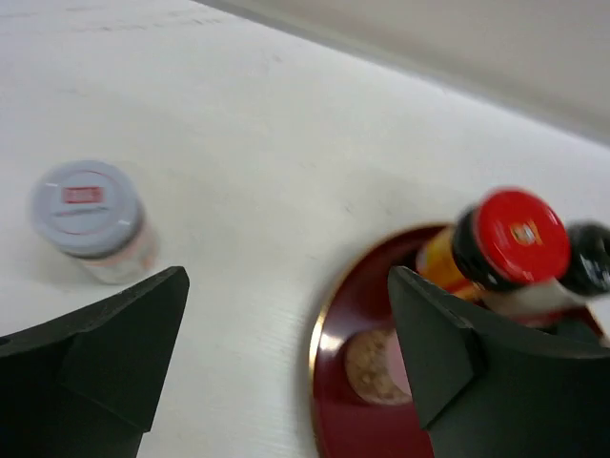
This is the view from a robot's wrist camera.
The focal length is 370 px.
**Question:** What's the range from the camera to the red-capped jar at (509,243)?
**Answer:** 233 millimeters

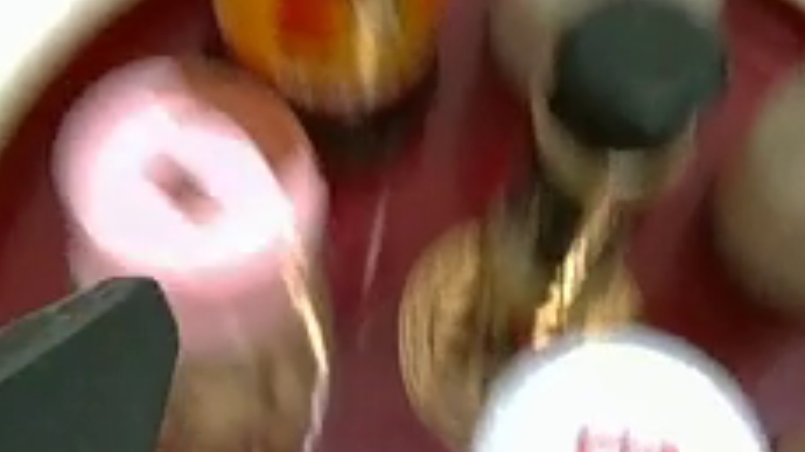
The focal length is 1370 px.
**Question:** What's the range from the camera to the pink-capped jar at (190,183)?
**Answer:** 261 millimeters

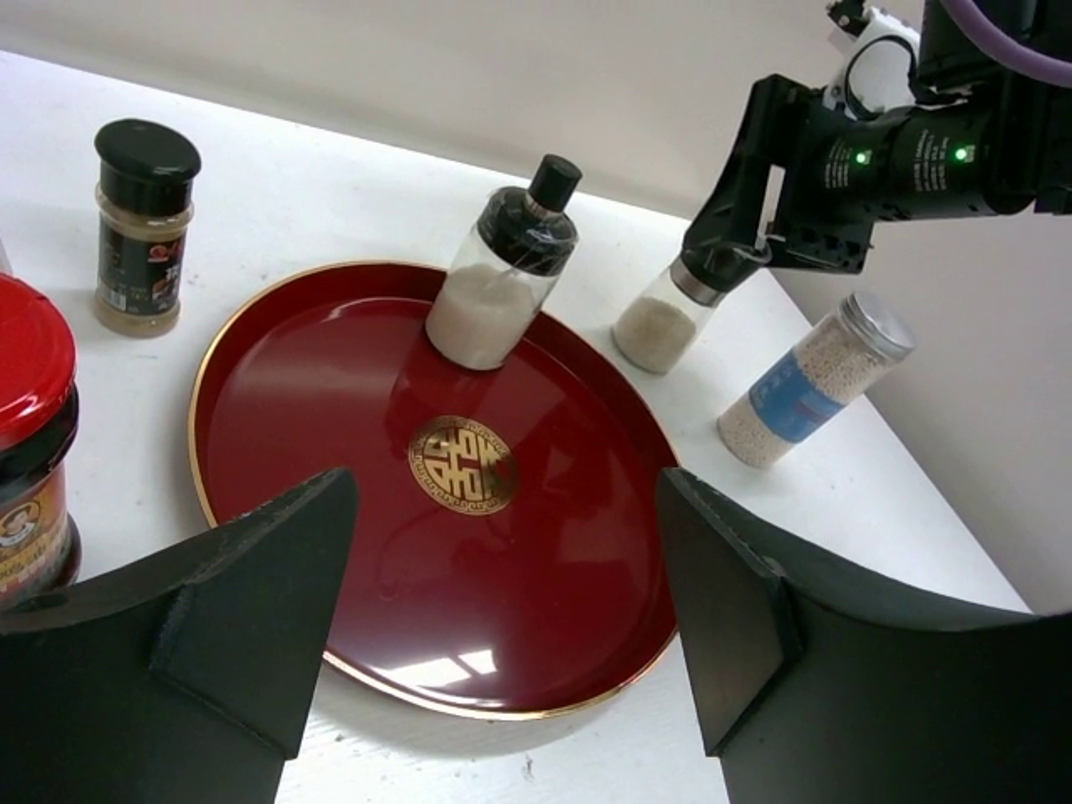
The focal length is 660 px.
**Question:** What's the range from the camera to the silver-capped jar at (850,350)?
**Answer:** 451 millimeters

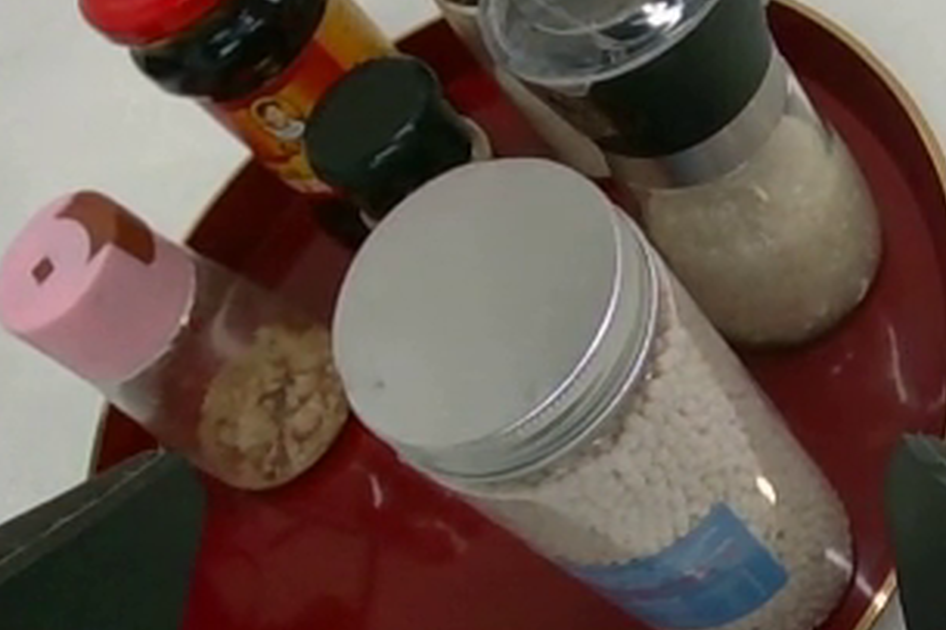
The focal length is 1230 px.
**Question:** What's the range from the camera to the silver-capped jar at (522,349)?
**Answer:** 201 millimeters

